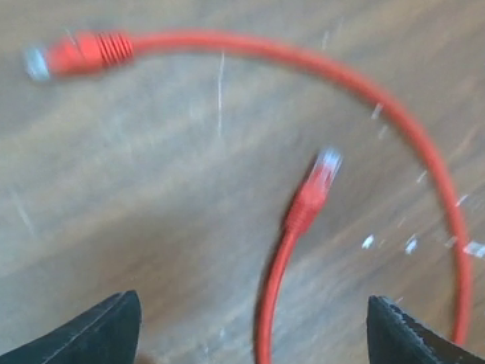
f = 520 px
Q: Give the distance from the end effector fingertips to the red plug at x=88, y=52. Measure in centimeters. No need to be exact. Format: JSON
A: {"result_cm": 14}
